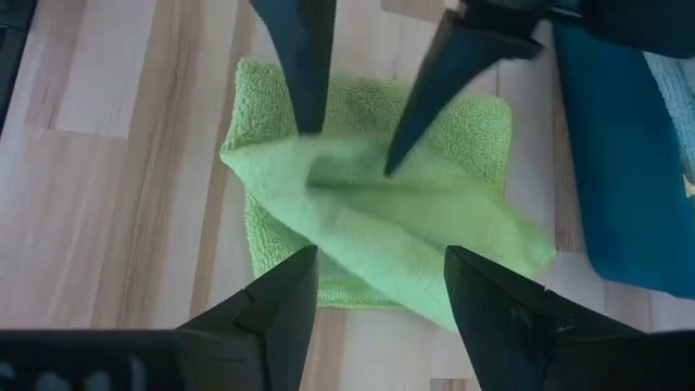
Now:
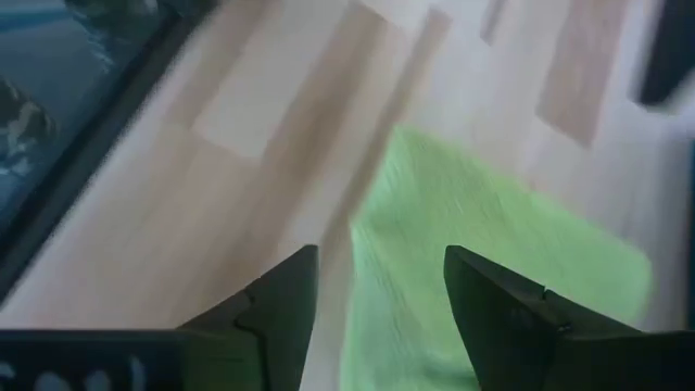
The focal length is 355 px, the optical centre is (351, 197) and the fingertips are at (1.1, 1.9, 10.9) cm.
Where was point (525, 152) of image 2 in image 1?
[379, 46]
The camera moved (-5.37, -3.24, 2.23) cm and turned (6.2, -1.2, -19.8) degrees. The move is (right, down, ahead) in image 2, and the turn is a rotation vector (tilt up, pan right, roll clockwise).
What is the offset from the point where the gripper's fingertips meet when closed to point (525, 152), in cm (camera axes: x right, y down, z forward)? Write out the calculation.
In image 1: (379, 46)
Lens distortion: small
Without the rotation = (379, 46) rotated by (-6.2, 1.2, 19.8) degrees = (427, 107)
Shift in x = 427 - 525 = -98 px
Pixels from centre = 427 - 351 = 76 px
Depth = (focal length * move right - pixels from centre * move ahead) / shift = (355 * (-5.37) - 76 * 2.23) / (-98) = (-1906.35 - 169.48) / (-98) = -2075.83 / (-98) = 21.2 cm
Right of the camera = (x - centre x) * depth / focal length = (525 - 351) * 21.2 / 355 = 10.4 cm
Down from the camera = (y - centre y) * depth / focal length = (152 - 197) * 21.2 / 355 = -2.7 cm
Offset = (right, down, depth) - fingertips = (10.4, -2.7, 21.2) - (1.1, 1.9, 10.9) = (9.3, -4.6, 10.3) cm
If I closed now, would that point be between the fingertips? no
